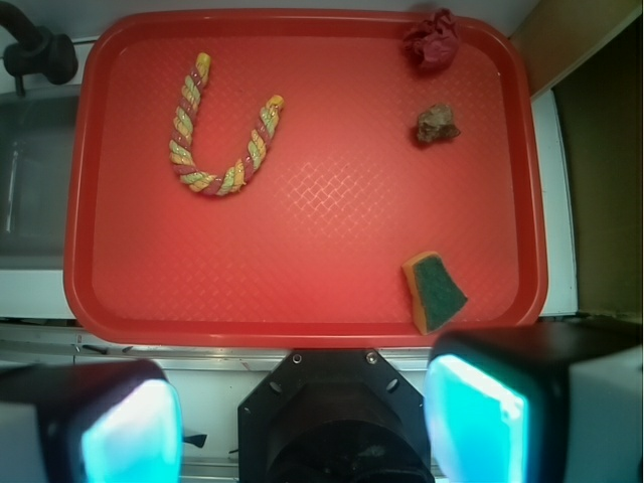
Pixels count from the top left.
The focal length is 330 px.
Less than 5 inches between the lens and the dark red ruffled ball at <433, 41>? No
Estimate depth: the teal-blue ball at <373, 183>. No teal-blue ball visible
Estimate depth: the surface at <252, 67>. 12 inches
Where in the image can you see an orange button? No orange button visible
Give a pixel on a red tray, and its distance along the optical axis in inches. <301, 292>, 11 inches
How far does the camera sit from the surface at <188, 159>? 11 inches
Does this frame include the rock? Yes
